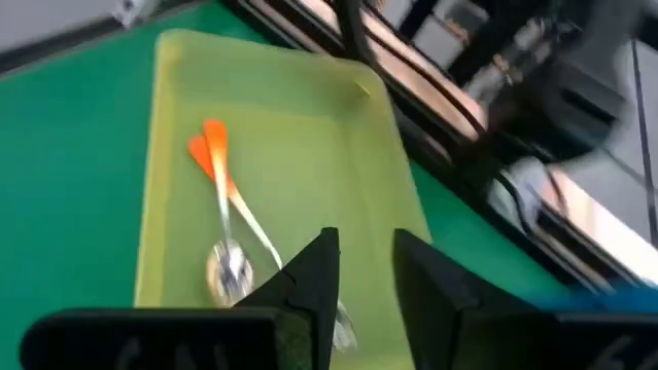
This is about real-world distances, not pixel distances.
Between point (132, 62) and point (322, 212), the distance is 0.22 metres.
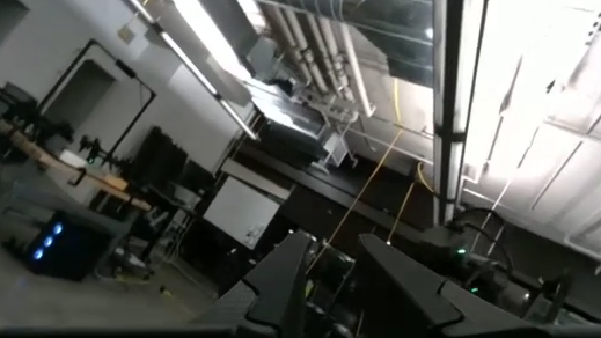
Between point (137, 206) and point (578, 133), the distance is 3.74 metres.
